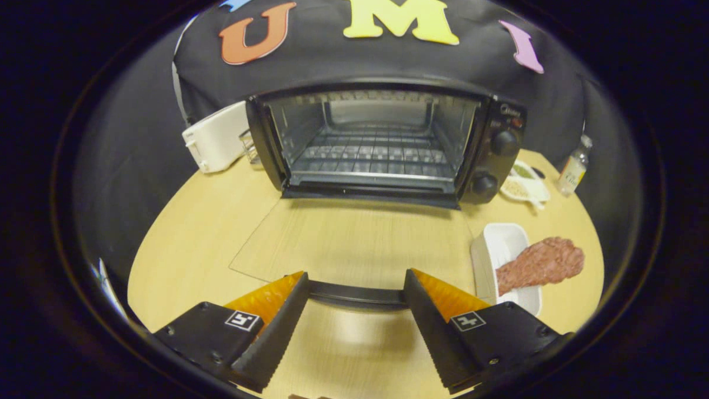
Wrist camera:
From the camera, how far is the point at (441, 235) (mm)?
Roughly 241 mm
How far off is the white toaster at (216, 138) from whoever took this picture (mm)?
Roughly 355 mm
Distance of the white toaster at (216, 138) relative to the black toaster oven at (384, 142) (mm)?
Roughly 409 mm
Where along the depth axis is the point at (328, 158), counting from the camera (mm)?
Roughly 317 mm
Okay, the black toaster oven at (384, 142) versus the white tray at (499, 239): which one's closer to the camera?
The white tray
Given the point at (219, 181) and the point at (409, 160), return the one closer to the camera.
The point at (409, 160)
Is the point at (456, 243) or is the point at (238, 120) the farther one from the camera?
The point at (238, 120)
